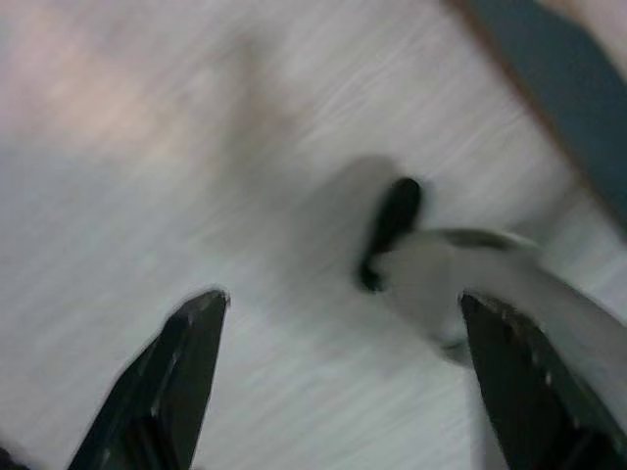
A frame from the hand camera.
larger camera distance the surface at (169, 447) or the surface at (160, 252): surface at (160, 252)
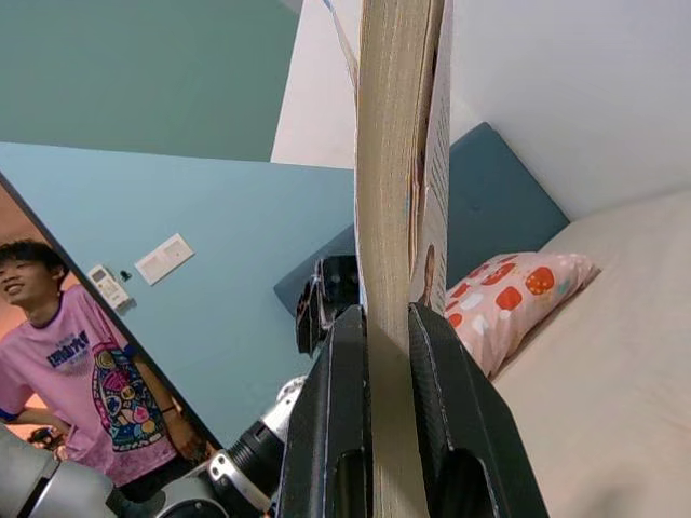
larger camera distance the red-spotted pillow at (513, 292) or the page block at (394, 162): red-spotted pillow
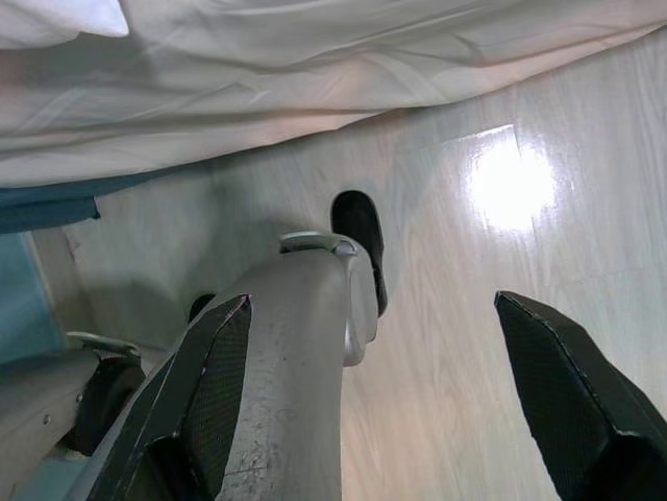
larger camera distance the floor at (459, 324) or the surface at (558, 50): floor at (459, 324)
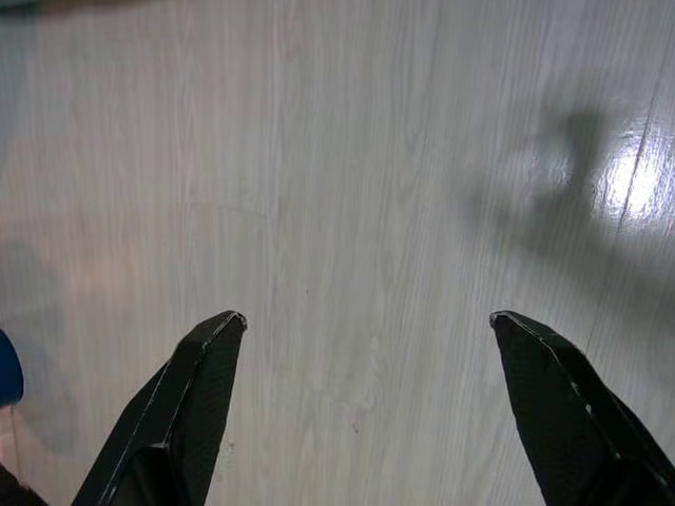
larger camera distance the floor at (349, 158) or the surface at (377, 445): surface at (377, 445)
